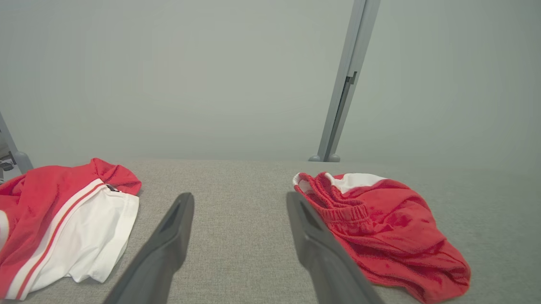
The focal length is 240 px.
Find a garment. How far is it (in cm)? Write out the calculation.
Position in the image: (407, 266)
Opposite edges: (343, 174), (444, 299)
Span in the image = √((444 − 343)² + (299 − 174)²) = 161 px
Physical span ≈ 17.6 cm
Depth = focal length × physical span / span in the image = 240 × 17.6 / 161 = 26.2 cm
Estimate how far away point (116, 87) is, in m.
0.63
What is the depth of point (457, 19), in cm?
59.2
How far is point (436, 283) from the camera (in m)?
0.22
